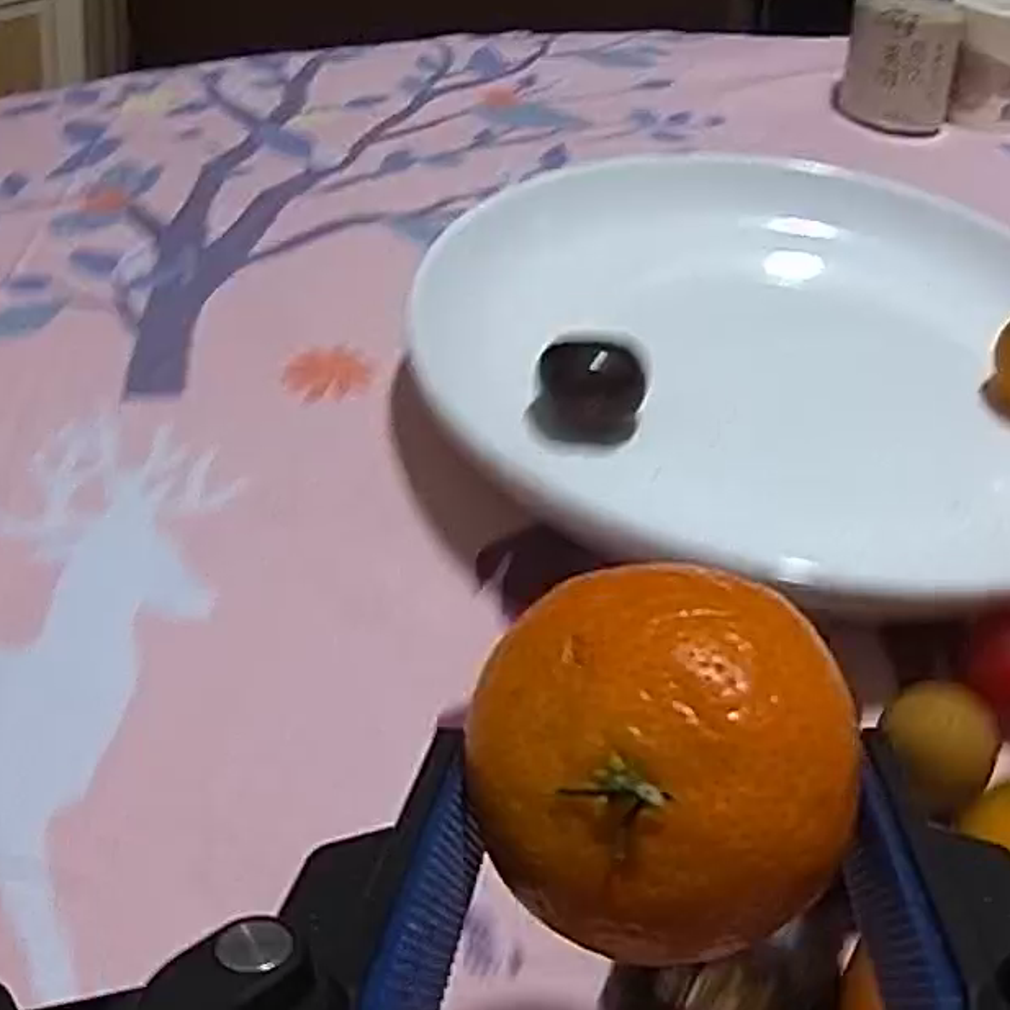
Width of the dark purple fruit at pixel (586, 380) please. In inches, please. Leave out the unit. 1.2
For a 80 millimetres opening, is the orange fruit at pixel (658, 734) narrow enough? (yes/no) Yes.
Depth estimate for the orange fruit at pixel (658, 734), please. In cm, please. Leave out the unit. 9.9
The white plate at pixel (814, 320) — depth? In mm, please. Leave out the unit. 371
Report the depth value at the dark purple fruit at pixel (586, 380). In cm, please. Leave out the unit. 28.4
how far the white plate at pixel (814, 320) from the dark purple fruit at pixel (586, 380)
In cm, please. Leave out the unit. 12.3
